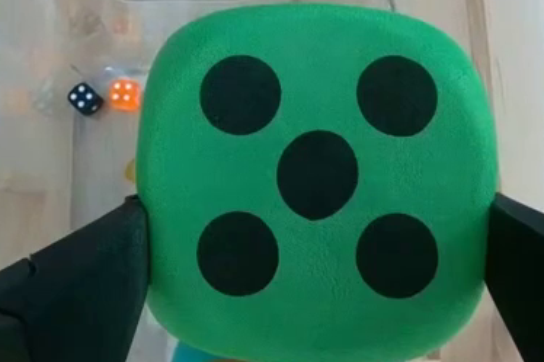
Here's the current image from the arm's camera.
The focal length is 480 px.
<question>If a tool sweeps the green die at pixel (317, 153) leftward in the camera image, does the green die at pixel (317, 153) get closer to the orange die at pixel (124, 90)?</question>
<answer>yes</answer>
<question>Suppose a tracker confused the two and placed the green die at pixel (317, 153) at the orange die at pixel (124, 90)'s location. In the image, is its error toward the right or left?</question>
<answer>left</answer>
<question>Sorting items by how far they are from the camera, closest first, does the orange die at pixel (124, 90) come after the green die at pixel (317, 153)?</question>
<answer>yes</answer>
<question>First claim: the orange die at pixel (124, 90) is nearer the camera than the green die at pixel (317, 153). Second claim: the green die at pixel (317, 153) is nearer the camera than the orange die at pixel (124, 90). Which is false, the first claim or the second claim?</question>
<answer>the first claim</answer>
